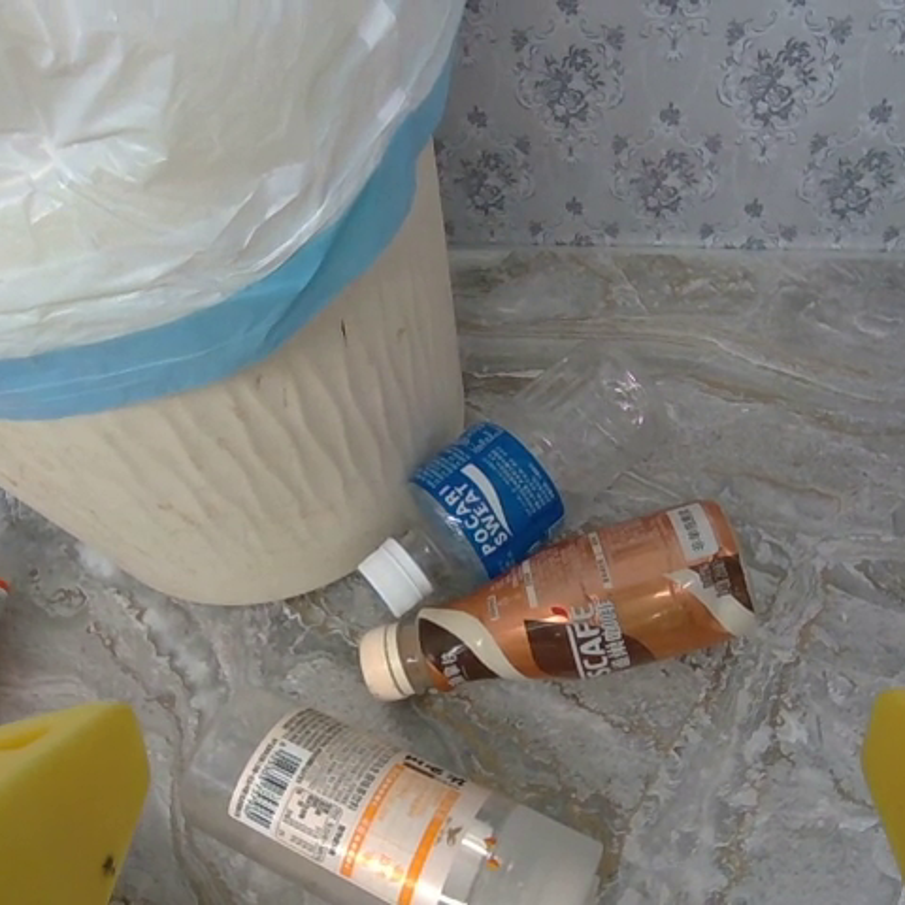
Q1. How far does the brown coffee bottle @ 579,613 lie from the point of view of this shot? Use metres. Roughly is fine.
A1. Around 0.29 metres.

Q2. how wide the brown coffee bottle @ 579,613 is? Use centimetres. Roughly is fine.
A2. Around 5 centimetres.

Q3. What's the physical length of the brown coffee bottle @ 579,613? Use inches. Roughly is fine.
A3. Around 6 inches.

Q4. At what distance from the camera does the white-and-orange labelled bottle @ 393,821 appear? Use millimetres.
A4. Around 250 millimetres.

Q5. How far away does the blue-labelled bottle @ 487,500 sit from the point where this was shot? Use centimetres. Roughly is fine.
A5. Around 32 centimetres.

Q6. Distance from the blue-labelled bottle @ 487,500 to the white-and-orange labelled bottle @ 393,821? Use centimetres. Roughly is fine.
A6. Around 13 centimetres.

